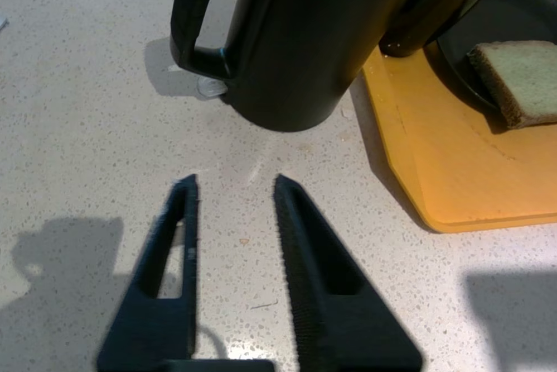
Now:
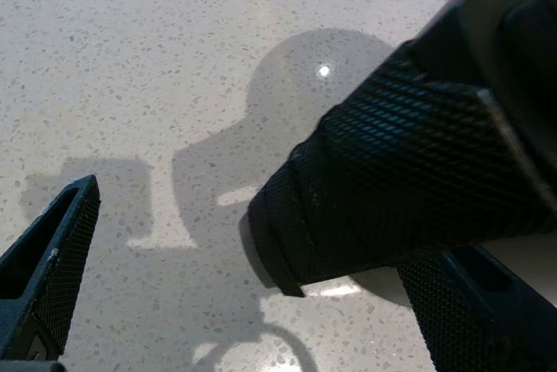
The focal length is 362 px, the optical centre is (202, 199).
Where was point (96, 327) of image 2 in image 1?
[102, 116]
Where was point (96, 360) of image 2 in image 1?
[99, 131]
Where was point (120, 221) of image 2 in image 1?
[123, 68]
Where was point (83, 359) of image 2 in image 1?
[92, 130]
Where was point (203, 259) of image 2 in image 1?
[167, 93]
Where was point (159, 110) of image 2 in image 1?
[154, 16]
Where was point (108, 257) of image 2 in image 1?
[113, 84]
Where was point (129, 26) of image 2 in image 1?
out of view
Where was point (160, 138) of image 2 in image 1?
[153, 30]
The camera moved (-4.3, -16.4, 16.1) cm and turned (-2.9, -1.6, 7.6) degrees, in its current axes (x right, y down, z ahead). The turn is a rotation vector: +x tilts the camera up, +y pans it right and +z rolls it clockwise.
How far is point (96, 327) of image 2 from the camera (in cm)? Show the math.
Match in image 1: (102, 116)
Lens distortion: small
With the camera's turn undone = (102, 116) rotated by (2.9, 1.6, -7.6) degrees = (100, 111)
Shift in y = 111 - 327 = -216 px
Pixels from centre = 111 - 199 = -88 px
Depth = (focal length * move down - pixels from centre * move ahead) / shift = (362 * (-16.4) - (-88) * 16.1) / (-216) = (-5936.8 - (-1416.8)) / (-216) = -4520 / (-216) = 20.9 cm
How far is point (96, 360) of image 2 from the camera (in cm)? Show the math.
Match in image 1: (99, 131)
Lens distortion: small
With the camera's turn undone = (99, 131) rotated by (2.9, 1.6, -7.6) degrees = (100, 126)
Shift in y = 126 - 360 = -234 px
Pixels from centre = 126 - 199 = -73 px
Depth = (focal length * move down - pixels from centre * move ahead) / shift = (362 * (-16.4) - (-73) * 16.1) / (-234) = (-5936.8 - (-1175.3)) / (-234) = -4761.5 / (-234) = 20.3 cm
